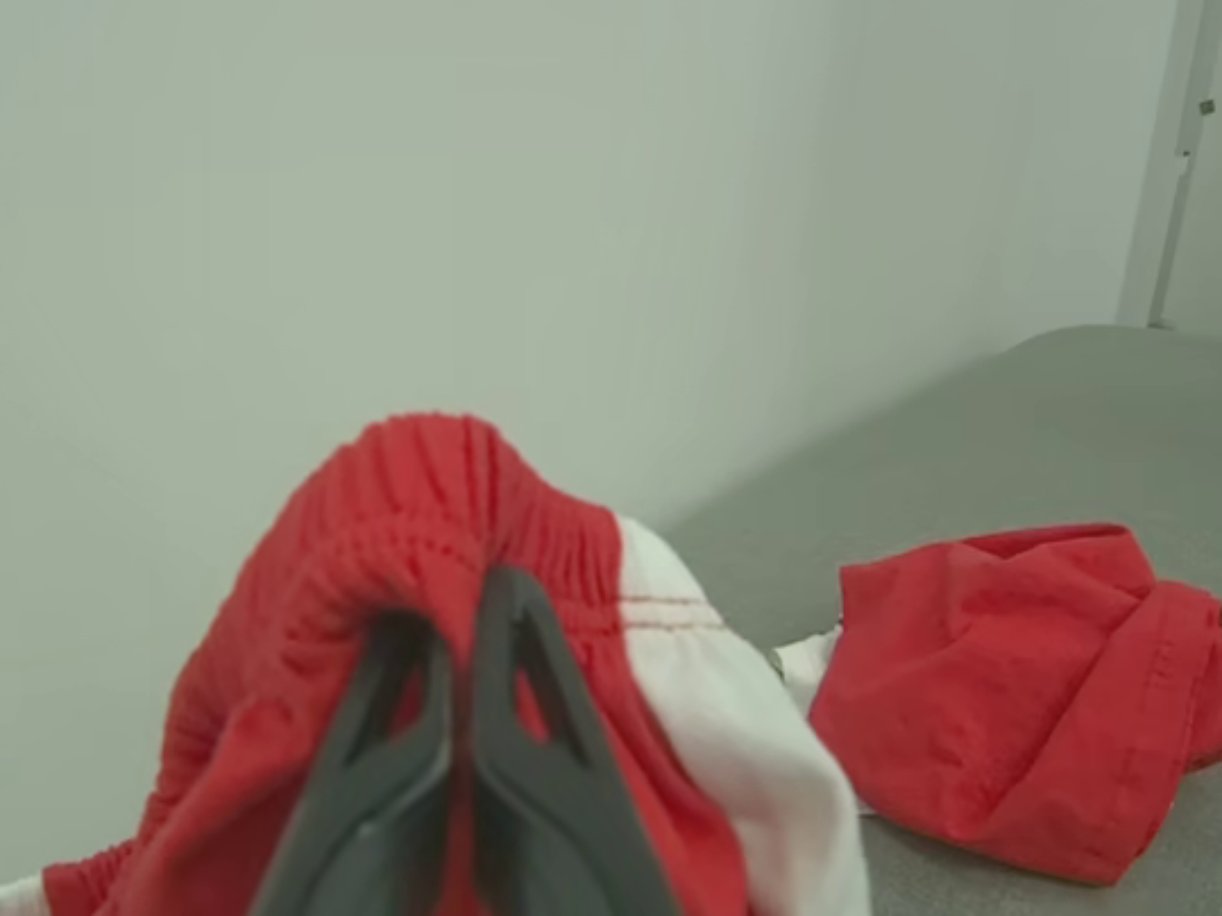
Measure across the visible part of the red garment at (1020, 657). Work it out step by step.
True span ≈ 15.5 cm
Edges: (937, 544), (1153, 838)
Span in the image = √((1153 - 937)² + (838 - 544)²) = 365 px
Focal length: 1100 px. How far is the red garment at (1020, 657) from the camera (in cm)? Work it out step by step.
Depth = focal length · true span / span in the image = 1100 · 15.5 / 365 = 46.7 cm
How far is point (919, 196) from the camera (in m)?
1.05
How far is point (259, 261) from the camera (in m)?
0.55
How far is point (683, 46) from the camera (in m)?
0.72
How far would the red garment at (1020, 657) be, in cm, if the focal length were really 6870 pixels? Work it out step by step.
Depth = focal length · true span / span in the image = 6870 · 15.5 / 365 = 291.7 cm
